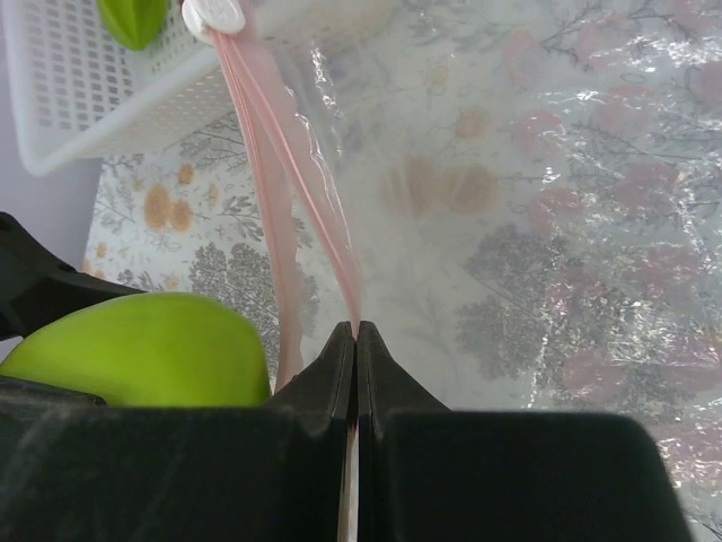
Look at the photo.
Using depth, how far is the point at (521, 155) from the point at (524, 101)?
3.0cm
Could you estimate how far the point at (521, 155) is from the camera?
24.7cm
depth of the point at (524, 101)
24.5cm
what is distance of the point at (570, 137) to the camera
23.2cm
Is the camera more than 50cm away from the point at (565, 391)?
no
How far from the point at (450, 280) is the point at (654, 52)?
15.3cm
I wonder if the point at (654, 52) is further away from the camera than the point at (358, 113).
no
